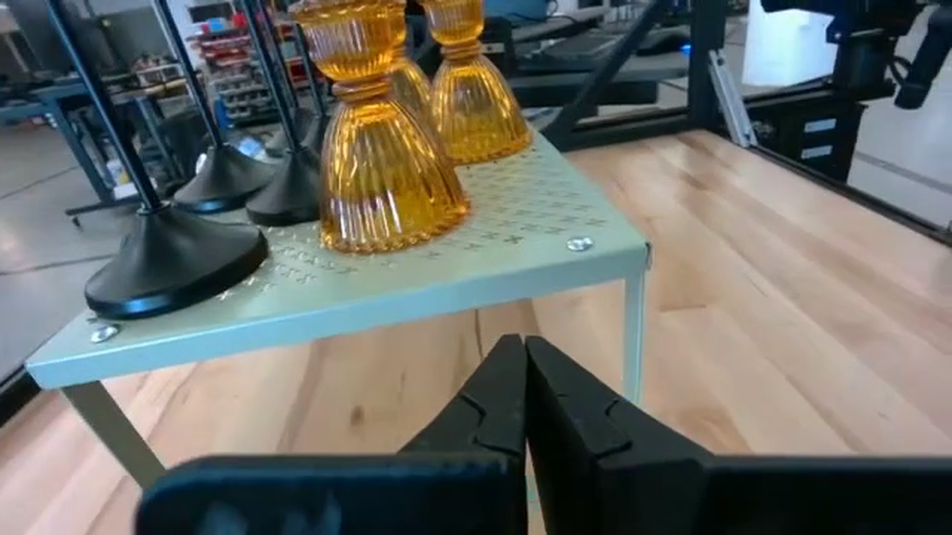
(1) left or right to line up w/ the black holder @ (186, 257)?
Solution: left
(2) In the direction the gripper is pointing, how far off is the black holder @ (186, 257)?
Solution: approx. 7.6 cm
